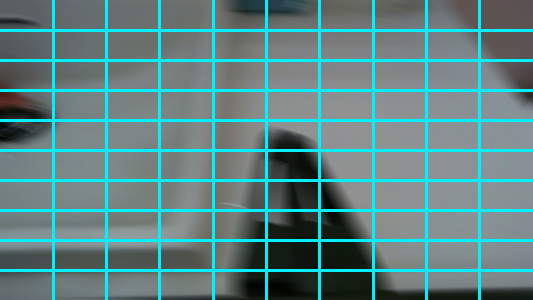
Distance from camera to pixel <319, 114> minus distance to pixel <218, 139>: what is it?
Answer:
4.8 cm
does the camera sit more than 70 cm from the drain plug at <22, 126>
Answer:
no
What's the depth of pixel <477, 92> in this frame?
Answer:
35.0 cm
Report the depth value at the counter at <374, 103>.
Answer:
33.7 cm
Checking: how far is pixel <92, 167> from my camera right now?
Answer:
33.4 cm
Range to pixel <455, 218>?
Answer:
25.6 cm
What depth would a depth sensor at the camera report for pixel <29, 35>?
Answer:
38.1 cm
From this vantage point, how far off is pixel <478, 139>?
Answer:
30.9 cm
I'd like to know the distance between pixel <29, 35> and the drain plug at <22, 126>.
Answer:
13.3 cm
